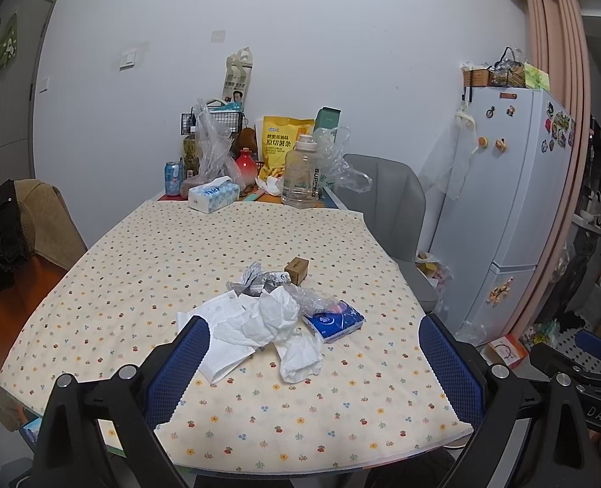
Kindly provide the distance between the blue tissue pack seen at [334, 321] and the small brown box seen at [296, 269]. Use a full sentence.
The Euclidean distance from the blue tissue pack seen at [334, 321] to the small brown box seen at [296, 269] measures 119 millimetres.
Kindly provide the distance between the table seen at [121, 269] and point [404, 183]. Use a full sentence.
The Euclidean distance from the table seen at [121, 269] to point [404, 183] measures 1204 millimetres.
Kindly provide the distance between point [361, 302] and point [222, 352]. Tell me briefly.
The Euclidean distance from point [361, 302] to point [222, 352] measures 244 millimetres.
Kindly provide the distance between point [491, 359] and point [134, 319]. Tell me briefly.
The Euclidean distance from point [491, 359] to point [134, 319] measures 1630 millimetres.
